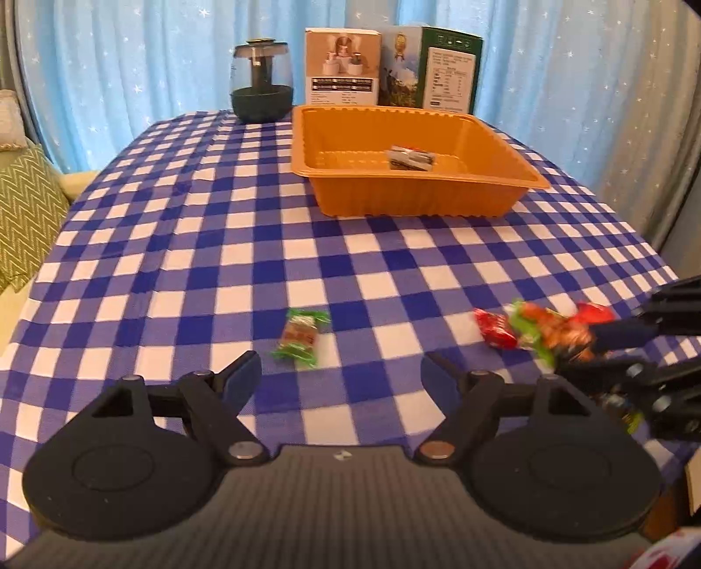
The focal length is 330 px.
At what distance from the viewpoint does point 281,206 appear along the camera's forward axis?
0.342 m

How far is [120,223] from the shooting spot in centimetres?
31.2

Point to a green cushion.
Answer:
(22, 210)

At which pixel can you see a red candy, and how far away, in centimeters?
(495, 335), 20.8 centimeters

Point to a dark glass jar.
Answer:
[262,83]

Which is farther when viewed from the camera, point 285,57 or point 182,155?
point 285,57

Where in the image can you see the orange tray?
(416, 199)

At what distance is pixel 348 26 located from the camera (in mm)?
622

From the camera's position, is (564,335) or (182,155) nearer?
(564,335)

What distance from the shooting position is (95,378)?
0.177 meters

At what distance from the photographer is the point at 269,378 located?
0.197m

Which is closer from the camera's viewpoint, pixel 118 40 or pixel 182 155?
pixel 182 155

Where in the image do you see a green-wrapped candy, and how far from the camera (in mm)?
(299,337), 206 mm

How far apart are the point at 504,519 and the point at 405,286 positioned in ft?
0.755

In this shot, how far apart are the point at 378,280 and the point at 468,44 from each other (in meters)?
0.474

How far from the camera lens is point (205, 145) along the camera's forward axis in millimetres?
477

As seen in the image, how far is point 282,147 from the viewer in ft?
1.534

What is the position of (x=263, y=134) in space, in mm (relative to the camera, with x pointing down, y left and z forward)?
(-249, 137, 523)

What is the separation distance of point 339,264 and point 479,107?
0.837 m

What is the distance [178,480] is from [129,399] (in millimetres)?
43

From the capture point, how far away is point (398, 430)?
0.574 ft

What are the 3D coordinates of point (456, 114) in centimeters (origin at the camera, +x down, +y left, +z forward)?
(-24.9, -17.5, 43.4)
